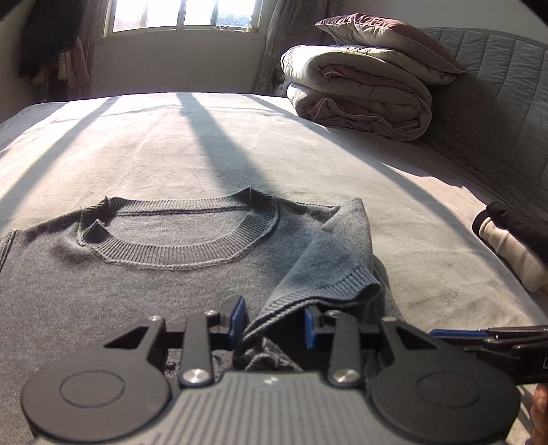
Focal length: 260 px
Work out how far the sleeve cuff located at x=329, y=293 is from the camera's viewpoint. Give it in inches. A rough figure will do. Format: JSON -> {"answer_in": 6}
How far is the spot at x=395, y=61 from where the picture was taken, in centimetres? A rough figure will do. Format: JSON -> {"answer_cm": 62}
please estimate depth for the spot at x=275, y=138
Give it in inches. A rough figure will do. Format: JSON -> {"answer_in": 19}
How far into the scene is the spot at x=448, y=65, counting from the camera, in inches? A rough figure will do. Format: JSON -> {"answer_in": 24}
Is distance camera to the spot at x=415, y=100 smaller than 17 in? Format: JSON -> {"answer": false}
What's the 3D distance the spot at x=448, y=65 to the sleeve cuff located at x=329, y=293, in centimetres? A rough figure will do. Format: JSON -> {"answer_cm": 103}
